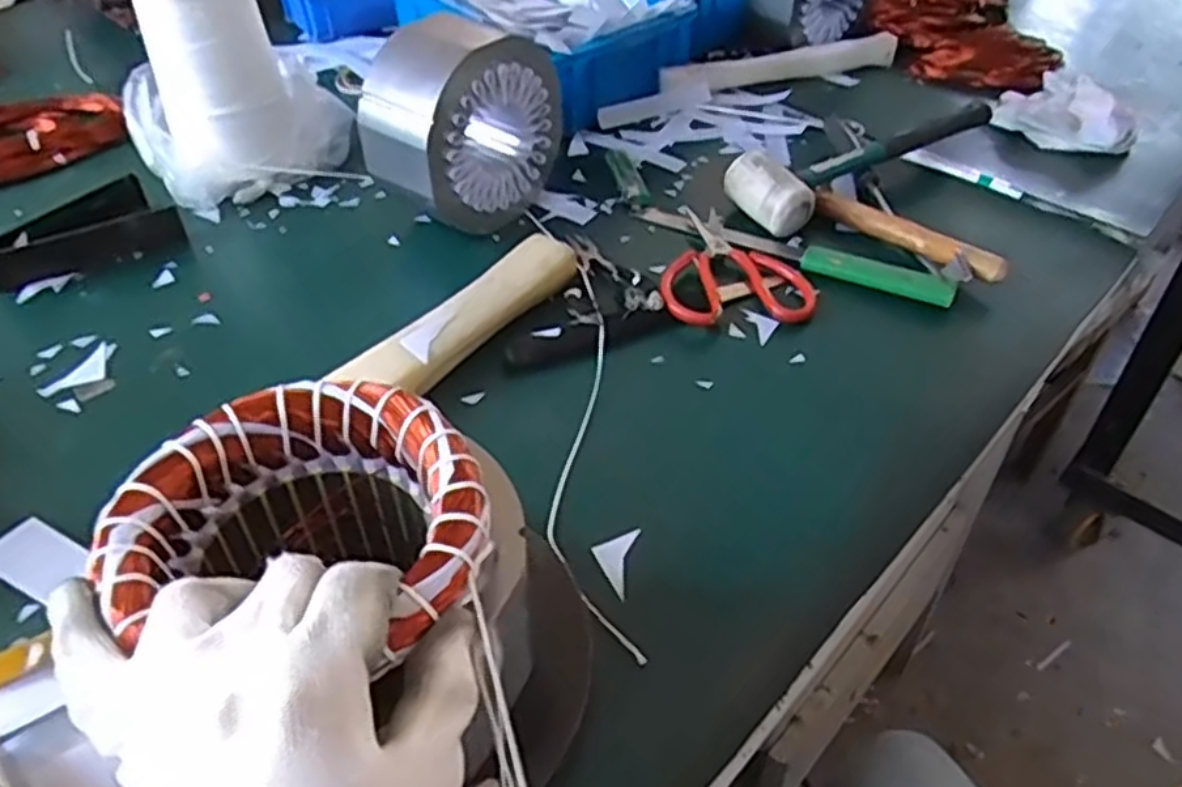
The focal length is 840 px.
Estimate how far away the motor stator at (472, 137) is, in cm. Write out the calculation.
Opposite edges: (459, 16), (459, 231)
Actual size across the line of sight ≈ 16.7 cm
Size in the image = 231 - 16 = 215 px
Depth = focal length × actual size / size in the image = 840 × 16.7 / 215 = 65.2 cm
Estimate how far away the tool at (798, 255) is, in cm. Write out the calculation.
Opposite edges: (632, 210), (956, 296)
Actual size across the line of sight ≈ 27.1 cm
Size in the image = √((956 - 632)² + (296 - 210)²) = 335 px
Depth = focal length × actual size / size in the image = 840 × 27.1 / 335 = 68.0 cm
